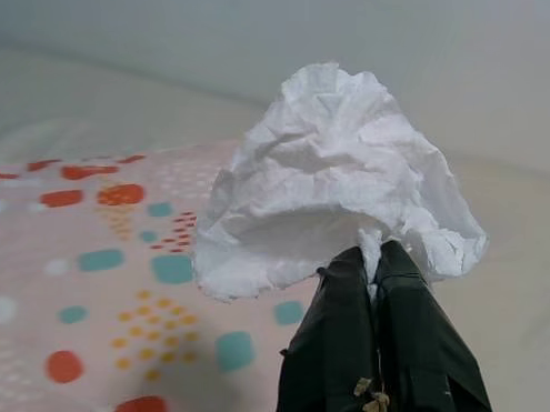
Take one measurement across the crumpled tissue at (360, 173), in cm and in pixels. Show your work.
Physical size ≈ 7.0 cm
Endpoints: (213, 187), (448, 165)
Size in pixels = √((448 − 213)² + (187 − 165)²) = 236 px
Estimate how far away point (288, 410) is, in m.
0.066
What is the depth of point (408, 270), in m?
0.087
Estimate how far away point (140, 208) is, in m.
0.350
